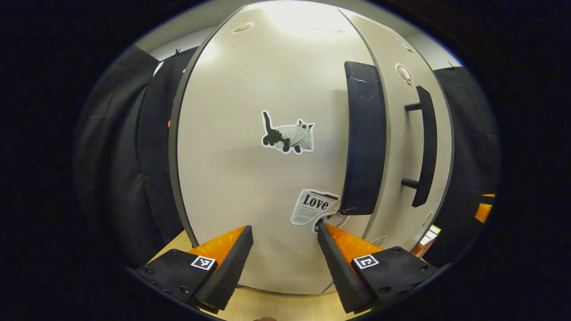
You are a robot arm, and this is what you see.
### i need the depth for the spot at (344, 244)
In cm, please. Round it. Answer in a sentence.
Along the camera's viewing axis, the spot at (344, 244) is 9 centimeters out.

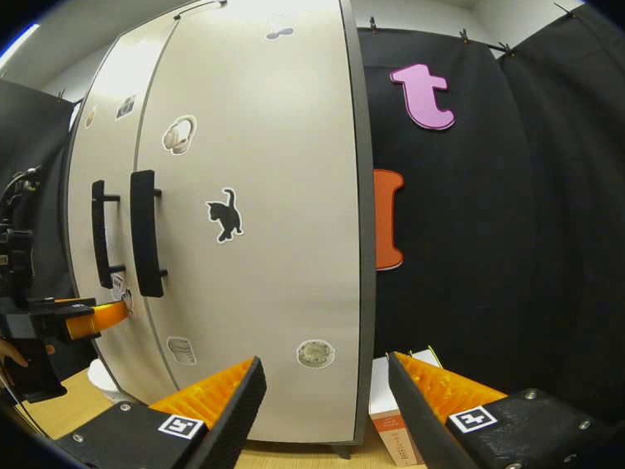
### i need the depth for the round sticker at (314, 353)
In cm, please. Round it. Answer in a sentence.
Along the camera's viewing axis, the round sticker at (314, 353) is 30 centimeters out.

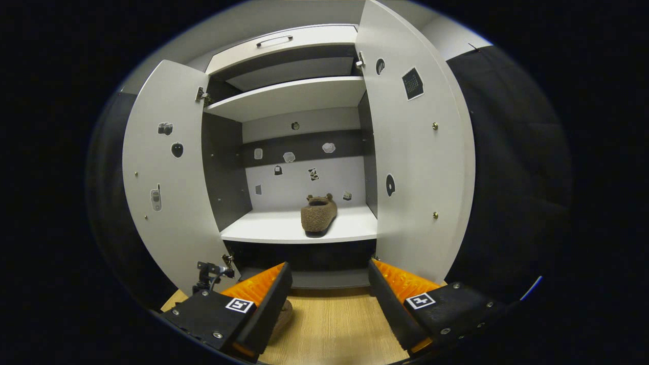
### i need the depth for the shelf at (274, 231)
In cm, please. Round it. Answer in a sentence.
Along the camera's viewing axis, the shelf at (274, 231) is 48 centimeters out.

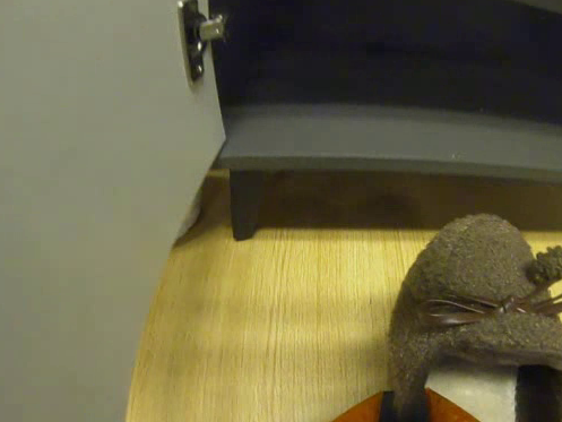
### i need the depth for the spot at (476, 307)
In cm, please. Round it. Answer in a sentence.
Along the camera's viewing axis, the spot at (476, 307) is 13 centimeters out.

